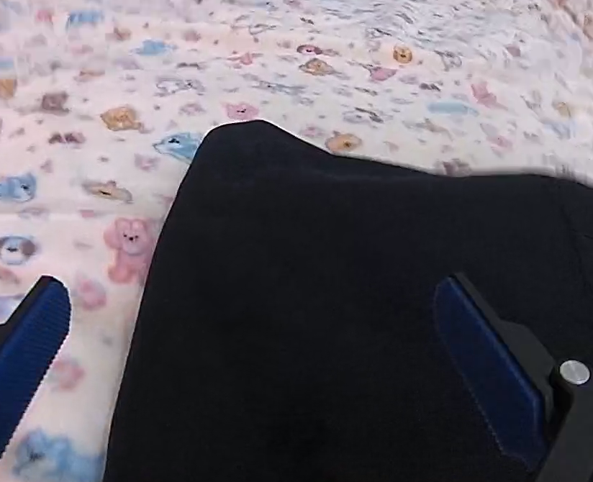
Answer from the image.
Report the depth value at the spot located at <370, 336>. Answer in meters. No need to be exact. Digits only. 0.19
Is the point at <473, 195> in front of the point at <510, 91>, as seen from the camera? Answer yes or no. yes
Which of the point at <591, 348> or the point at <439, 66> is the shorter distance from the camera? point at <591, 348>
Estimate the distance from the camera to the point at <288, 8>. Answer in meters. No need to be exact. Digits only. 0.61
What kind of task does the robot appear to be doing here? Handling or folding cloth
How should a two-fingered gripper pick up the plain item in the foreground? Pinch a raised fold or edge of the dark fabric gently and lift it slowly so it doesn't snag the layer beneath.
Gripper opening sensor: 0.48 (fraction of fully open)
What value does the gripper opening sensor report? 0.48 of fully open
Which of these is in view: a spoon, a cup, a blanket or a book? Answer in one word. Blanket
